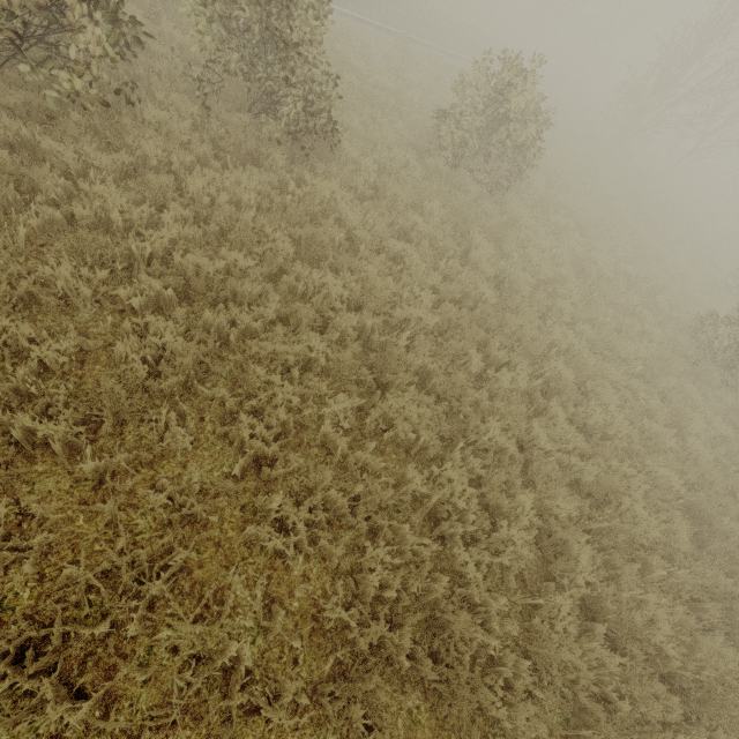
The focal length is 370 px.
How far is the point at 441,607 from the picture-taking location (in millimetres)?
3918

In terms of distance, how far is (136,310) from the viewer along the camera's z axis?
443cm

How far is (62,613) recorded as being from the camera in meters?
2.85

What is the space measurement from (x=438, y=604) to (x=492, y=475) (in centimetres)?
184

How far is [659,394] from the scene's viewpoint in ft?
28.9

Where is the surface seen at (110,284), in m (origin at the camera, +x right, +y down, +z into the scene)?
(-3.13, -1.02, 4.46)

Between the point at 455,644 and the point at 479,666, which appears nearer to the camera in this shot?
the point at 455,644

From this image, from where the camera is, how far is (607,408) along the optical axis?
23.8 feet

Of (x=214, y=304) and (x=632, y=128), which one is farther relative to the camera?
(x=632, y=128)

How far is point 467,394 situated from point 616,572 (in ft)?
10.2

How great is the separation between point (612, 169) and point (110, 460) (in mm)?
24175

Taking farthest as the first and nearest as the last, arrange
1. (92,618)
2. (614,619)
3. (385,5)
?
1. (385,5)
2. (614,619)
3. (92,618)

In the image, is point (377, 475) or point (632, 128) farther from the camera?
point (632, 128)

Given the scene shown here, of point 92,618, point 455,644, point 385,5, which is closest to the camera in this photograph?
point 92,618

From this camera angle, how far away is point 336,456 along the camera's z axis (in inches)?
171

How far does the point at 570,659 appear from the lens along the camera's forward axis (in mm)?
3844

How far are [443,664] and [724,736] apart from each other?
390cm

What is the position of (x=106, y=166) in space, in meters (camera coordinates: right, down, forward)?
(-3.56, -2.75, 5.01)

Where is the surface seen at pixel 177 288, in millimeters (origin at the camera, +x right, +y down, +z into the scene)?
(-2398, -1016, 4609)

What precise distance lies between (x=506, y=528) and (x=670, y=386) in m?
6.92

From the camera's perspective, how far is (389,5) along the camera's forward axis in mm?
17469
